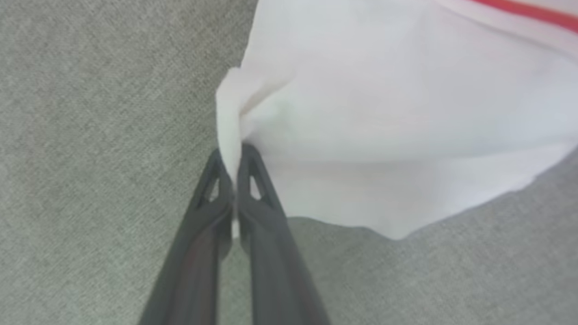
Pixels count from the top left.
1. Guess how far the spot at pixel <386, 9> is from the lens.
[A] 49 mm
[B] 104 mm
[B] 104 mm
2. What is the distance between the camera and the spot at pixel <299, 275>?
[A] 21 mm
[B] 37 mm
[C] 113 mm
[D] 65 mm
[D] 65 mm
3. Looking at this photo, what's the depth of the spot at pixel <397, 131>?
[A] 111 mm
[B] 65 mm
[A] 111 mm
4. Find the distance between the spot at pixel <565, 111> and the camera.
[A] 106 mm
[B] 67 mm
[A] 106 mm
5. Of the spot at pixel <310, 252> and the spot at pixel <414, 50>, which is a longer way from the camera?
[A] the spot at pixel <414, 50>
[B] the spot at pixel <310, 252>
[B] the spot at pixel <310, 252>
